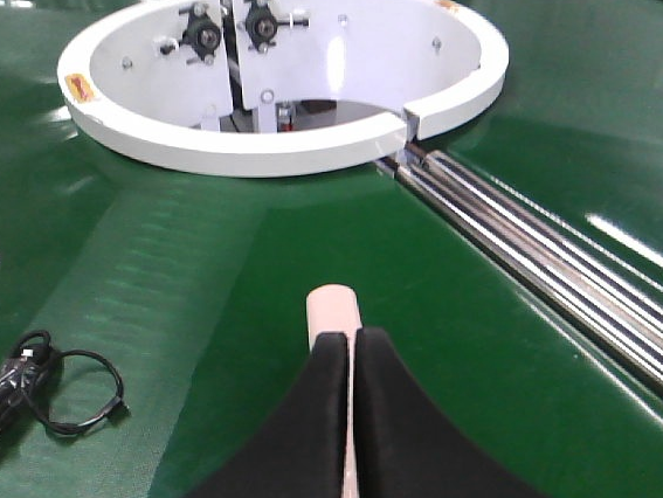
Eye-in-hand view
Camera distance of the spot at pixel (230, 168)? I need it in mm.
~633mm
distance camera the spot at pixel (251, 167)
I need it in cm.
~63.0cm
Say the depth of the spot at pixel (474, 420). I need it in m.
~0.421m
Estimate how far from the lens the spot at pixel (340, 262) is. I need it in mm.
~544mm
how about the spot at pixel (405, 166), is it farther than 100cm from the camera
no
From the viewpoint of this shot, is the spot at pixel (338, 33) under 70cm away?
no
